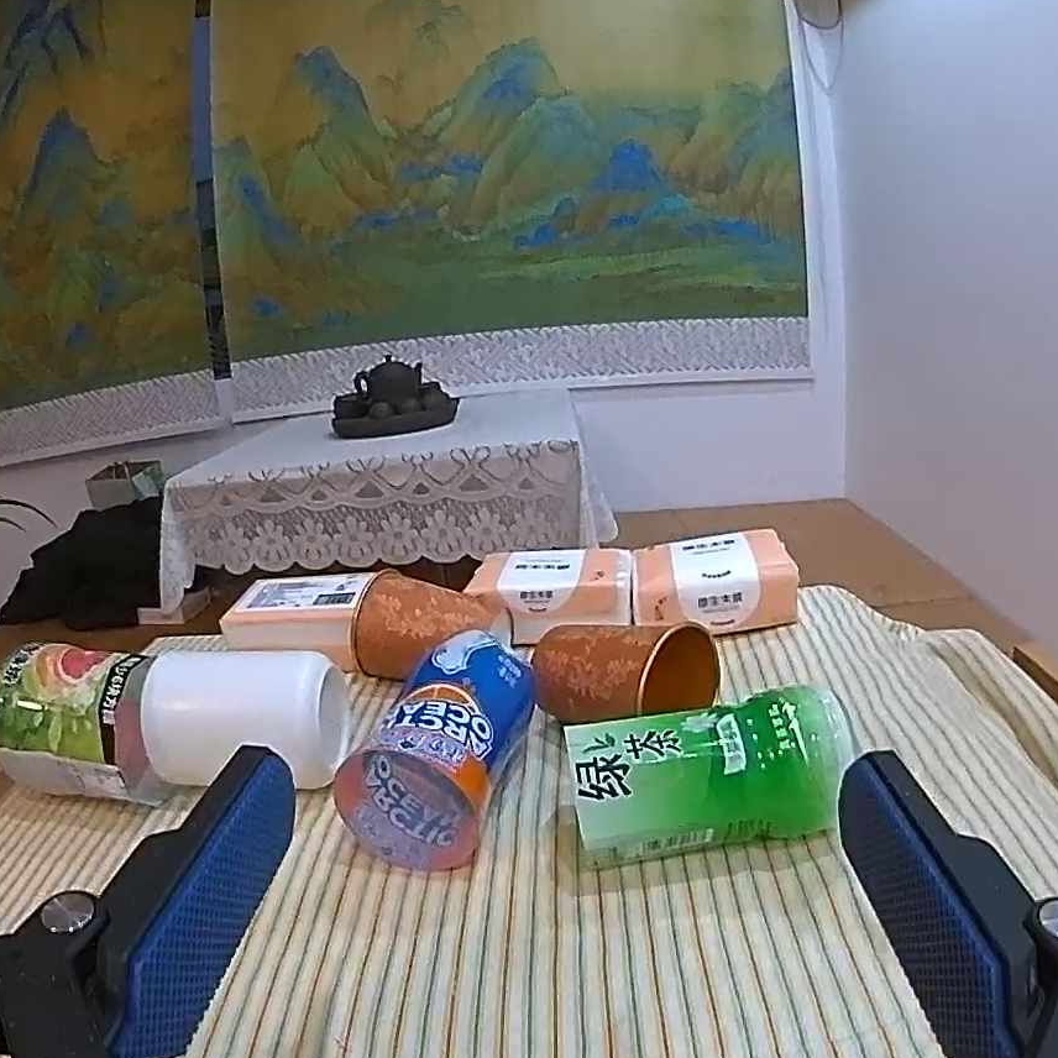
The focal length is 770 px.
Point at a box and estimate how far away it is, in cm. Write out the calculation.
Pixel: (734, 579)
Endpoints: (634, 595), (798, 574)
Apparent size = √((798 − 634)² + (595 − 574)²) = 165 px
True size ≈ 11.3 cm
Depth = focal length × true size / apparent size = 770 × 11.3 / 165 = 52.7 cm
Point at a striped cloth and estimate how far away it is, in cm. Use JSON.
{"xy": [514, 1042], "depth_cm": 22.4}
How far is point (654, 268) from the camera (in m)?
1.755
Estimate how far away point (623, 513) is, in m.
1.940
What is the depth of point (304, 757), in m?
0.349
